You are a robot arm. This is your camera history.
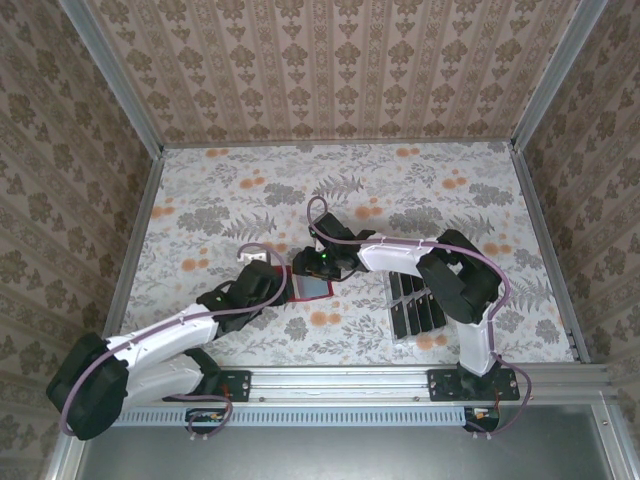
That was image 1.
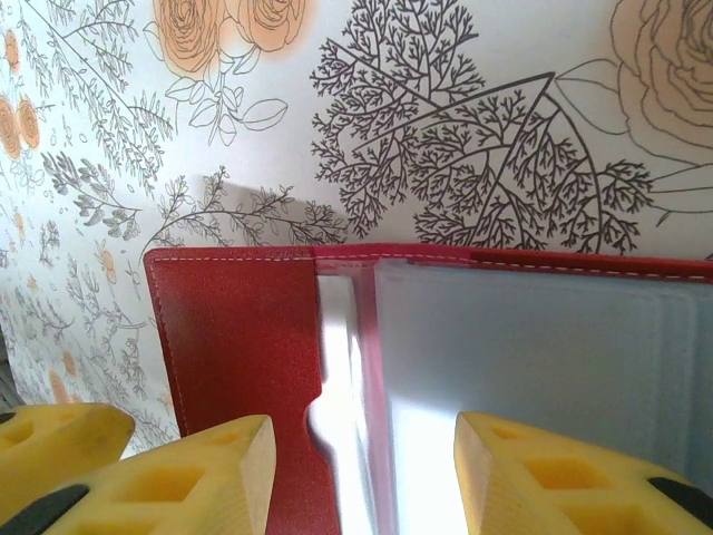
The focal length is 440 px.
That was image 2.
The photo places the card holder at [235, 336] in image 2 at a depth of 5.1 inches.
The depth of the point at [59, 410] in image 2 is 5.6 inches.
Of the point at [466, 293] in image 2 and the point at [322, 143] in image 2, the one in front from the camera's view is the point at [466, 293] in image 2.
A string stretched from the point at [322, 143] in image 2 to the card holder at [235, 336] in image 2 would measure 2.4 inches.
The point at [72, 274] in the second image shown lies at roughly 10.4 inches from the camera.
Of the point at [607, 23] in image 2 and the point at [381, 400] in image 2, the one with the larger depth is the point at [381, 400] in image 2.
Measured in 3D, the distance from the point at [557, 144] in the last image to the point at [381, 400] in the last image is 2.9 inches.
